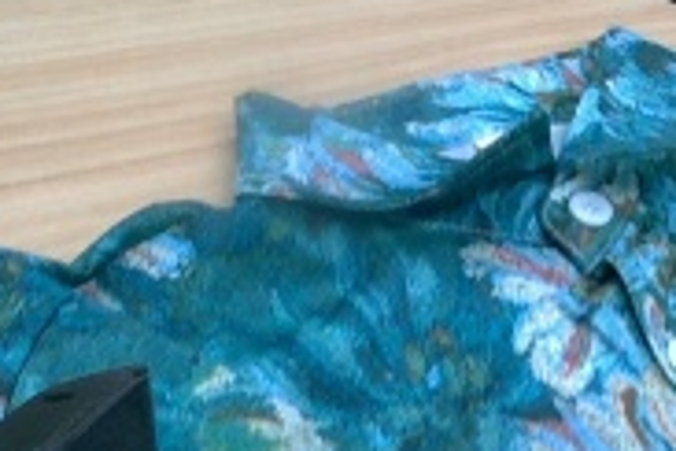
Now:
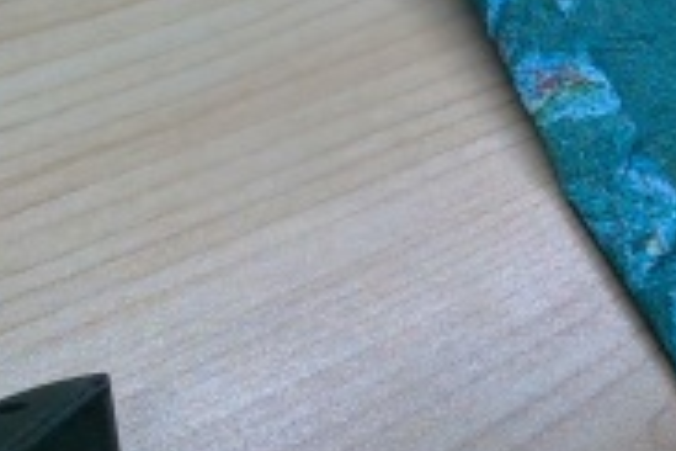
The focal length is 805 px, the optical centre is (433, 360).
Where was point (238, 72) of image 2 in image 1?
out of view
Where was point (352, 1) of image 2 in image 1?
out of view
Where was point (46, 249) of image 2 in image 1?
out of view
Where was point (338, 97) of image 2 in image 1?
out of view
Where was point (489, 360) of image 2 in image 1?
out of view
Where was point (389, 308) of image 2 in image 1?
out of view
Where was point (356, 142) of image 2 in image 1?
out of view
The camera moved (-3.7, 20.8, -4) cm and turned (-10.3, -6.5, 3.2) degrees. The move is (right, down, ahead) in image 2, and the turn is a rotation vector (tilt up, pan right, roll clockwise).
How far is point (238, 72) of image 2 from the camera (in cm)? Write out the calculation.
In image 1: out of view, so can't triangulate
Depth ≈ 13.1 cm
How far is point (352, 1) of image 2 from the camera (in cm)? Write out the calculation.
In image 1: out of view, so can't triangulate
Depth ≈ 13.9 cm
